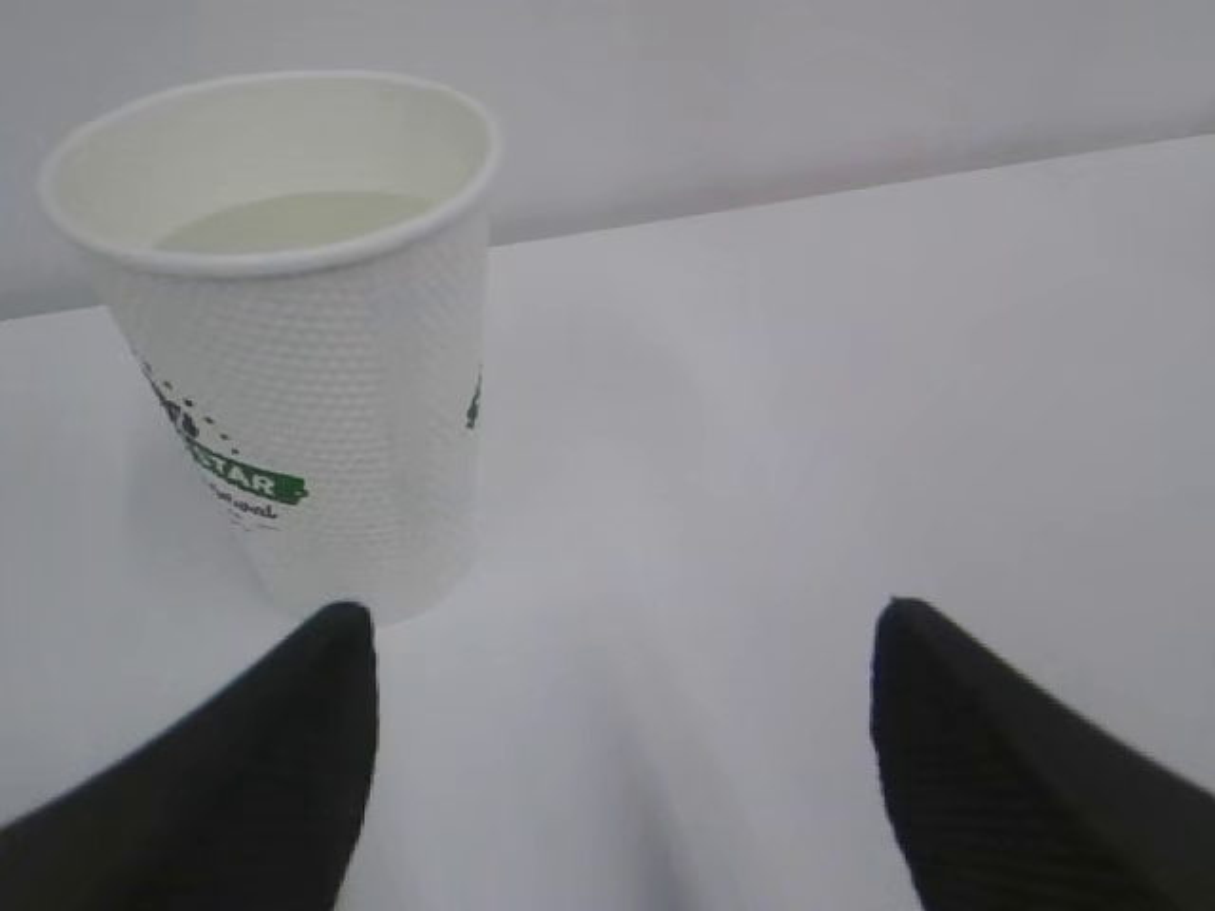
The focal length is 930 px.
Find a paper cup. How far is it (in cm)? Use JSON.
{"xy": [314, 371], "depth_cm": 17.4}
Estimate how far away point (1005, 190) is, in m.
0.436
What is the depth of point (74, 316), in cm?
34.6
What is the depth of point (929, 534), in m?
0.267
